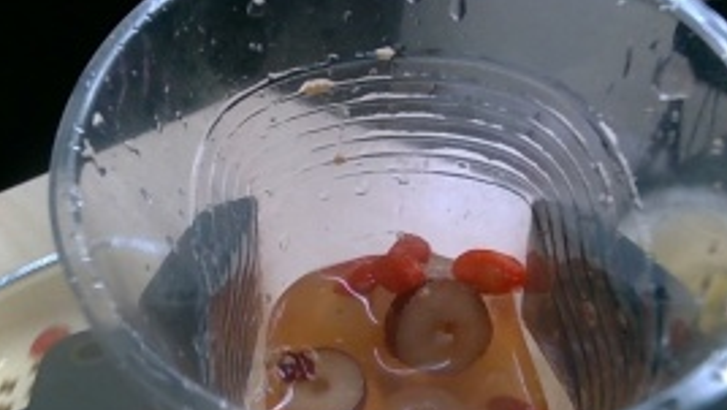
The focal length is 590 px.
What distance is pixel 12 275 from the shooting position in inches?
9.17

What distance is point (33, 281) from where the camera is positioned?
230mm

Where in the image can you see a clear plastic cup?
(435, 221)

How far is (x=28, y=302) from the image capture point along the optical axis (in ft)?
0.751

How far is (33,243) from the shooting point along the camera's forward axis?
17.94 inches

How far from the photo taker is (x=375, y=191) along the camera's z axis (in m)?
0.164

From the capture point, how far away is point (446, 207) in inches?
6.46
